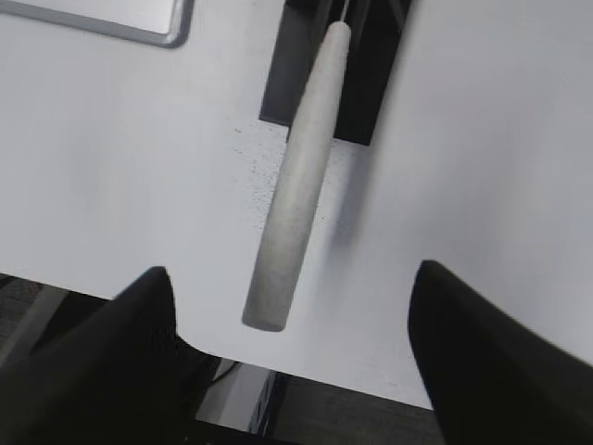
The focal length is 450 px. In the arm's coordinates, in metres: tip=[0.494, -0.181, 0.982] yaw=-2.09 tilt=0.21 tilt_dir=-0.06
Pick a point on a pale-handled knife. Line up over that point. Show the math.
Pale-handled knife: pixel (294, 184)
Going straight down, the gripper lands at: (304, 234)
Gap right in the picture ~ -0.004 m
Gap up in the picture ~ 0.019 m
Picture right, in the arm's axes = (cos(yaw), sin(yaw)) = (cos(-2.09), sin(-2.09)) = (-0.496, -0.868)
Picture up, in the arm's axes = (-sin(yaw), cos(yaw)) = (0.868, -0.496)
Move = gap right * picture right + gap up * picture up = -0.004 * (-0.496, -0.868) + 0.019 * (0.868, -0.496) = (0.018, -0.006) m
New position = tip + move = (0.494, -0.181) + (0.018, -0.006) = (0.512, -0.187) m
Length of the move = sqrt(0.018**2 + (-0.006)**2) = 0.019 m
Lined up before the move (within 0.02 m)? 0.019 < 0.02, so yes
